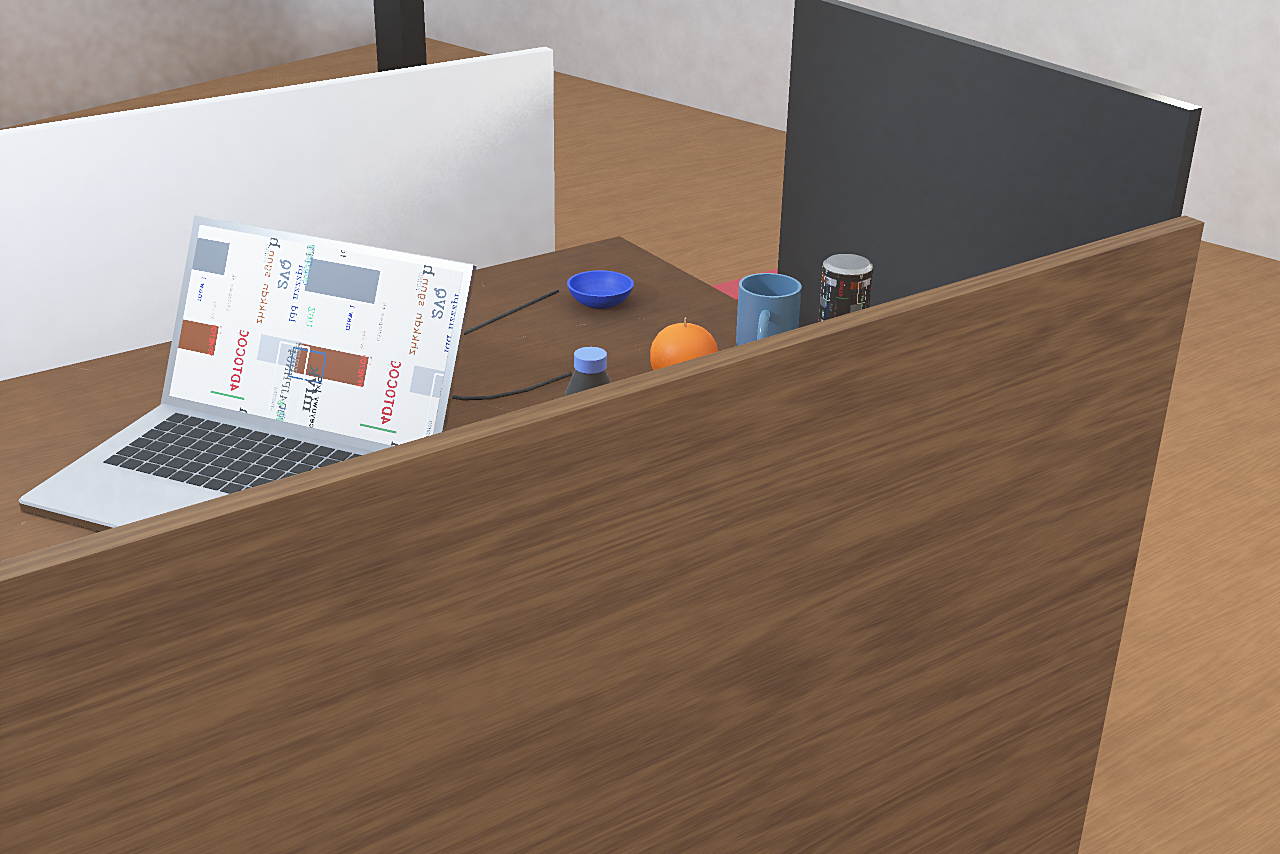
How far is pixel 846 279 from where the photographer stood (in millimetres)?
1607

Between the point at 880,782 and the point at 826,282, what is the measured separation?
535 mm

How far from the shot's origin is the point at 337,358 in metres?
1.51

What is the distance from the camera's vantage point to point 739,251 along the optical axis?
145.54 inches

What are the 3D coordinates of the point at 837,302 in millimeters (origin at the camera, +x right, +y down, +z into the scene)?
(208, -131, 1622)

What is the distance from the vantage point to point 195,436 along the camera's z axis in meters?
1.51

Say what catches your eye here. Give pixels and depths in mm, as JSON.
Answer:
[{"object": "bowl", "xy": [600, 288], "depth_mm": 1872}]

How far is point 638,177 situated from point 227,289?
2695mm

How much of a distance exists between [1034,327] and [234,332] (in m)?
0.79

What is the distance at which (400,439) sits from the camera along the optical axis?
1486 millimetres

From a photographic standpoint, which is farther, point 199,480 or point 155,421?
point 155,421

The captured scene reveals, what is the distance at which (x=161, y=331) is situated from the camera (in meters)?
1.92

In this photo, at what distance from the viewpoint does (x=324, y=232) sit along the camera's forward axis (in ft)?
6.56

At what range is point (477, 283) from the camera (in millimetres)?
1900

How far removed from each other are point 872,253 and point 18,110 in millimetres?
3264

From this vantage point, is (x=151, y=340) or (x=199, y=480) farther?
(x=151, y=340)

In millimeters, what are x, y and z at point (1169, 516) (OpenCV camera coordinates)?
(909, 154, 2643)
